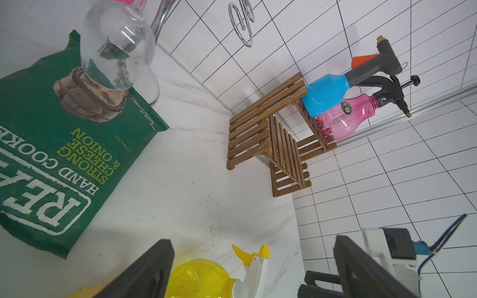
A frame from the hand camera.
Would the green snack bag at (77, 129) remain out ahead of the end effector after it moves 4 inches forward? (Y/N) Y.
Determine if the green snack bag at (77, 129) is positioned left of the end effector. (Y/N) Y.
